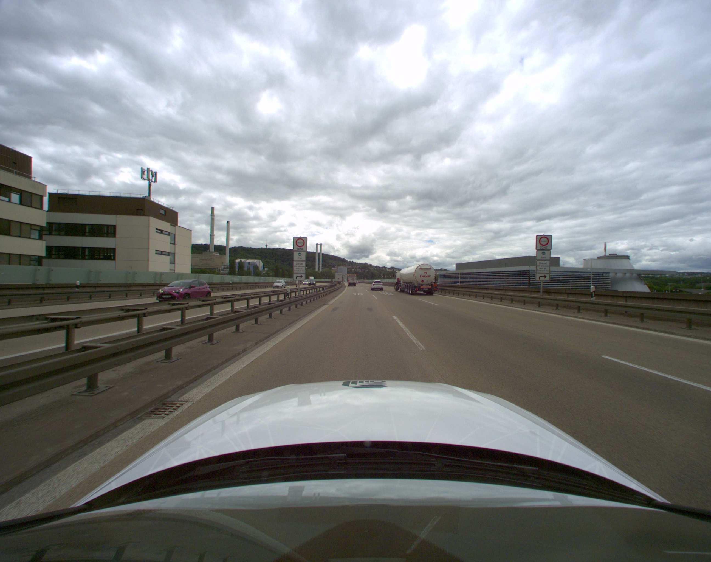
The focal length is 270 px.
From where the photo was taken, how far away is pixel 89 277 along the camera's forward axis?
61.1ft

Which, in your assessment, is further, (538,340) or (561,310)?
(561,310)

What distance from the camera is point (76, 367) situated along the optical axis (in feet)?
9.76

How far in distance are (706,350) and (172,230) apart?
69436 millimetres

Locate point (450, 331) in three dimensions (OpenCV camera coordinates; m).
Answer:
(2.73, 1.56, 8.03)

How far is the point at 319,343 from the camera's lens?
6648 mm

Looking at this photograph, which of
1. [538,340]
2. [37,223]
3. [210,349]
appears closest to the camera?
[210,349]

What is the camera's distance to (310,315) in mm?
12255

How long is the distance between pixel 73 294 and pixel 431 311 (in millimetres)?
21440

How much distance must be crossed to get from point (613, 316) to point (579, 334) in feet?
15.7

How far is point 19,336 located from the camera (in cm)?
397

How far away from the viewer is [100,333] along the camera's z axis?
6.76m

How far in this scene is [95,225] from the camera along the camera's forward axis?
4752 cm

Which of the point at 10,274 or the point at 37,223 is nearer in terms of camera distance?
the point at 10,274

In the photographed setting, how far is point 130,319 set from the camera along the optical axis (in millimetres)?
5875

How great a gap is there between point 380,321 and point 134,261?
184 feet

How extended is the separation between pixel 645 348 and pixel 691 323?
5.14 meters

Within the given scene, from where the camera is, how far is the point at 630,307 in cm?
942

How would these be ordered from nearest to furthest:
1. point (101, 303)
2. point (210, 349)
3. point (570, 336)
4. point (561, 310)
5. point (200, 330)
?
point (200, 330)
point (210, 349)
point (570, 336)
point (561, 310)
point (101, 303)

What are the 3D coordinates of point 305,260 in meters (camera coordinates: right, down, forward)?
(-3.35, -1.14, 16.21)

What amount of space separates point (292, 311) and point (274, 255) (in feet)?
14.8

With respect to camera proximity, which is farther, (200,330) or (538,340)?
(538,340)

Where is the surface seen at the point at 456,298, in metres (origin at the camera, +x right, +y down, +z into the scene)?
(8.48, 1.66, 23.60)
